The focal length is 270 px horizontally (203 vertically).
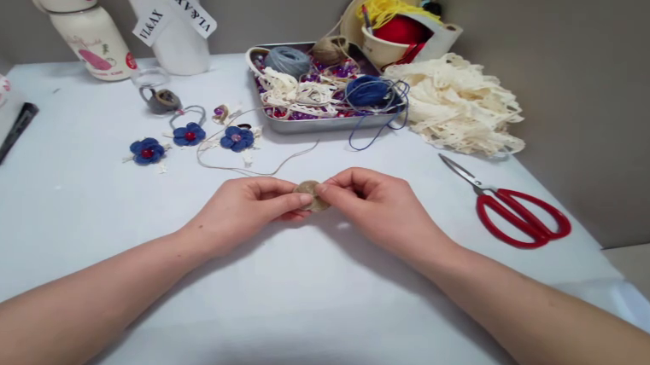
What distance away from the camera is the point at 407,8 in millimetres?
469

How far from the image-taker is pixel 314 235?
294 mm

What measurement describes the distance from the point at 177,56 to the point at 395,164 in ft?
1.412

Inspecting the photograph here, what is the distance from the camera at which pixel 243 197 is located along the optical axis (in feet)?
0.752

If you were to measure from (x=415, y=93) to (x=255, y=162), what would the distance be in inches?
10.89

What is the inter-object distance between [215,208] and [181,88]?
0.350m

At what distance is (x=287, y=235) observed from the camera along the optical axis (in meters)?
0.290

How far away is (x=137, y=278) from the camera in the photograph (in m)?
0.179

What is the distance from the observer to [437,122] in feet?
1.336

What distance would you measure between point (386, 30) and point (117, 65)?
0.460 meters

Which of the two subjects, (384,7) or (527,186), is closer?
(527,186)

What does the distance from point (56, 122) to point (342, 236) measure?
0.466 metres

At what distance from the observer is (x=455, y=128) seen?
40.5 cm

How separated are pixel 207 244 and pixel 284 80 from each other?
12.56 inches

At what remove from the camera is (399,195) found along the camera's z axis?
245 millimetres

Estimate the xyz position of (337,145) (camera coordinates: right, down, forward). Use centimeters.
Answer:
(1.5, -7.0, 38.7)

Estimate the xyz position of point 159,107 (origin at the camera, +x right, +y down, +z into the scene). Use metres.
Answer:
(-0.251, -0.154, 0.360)

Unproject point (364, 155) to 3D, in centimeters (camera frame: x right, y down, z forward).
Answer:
(5.2, -4.9, 38.7)

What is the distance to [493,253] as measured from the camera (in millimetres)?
335
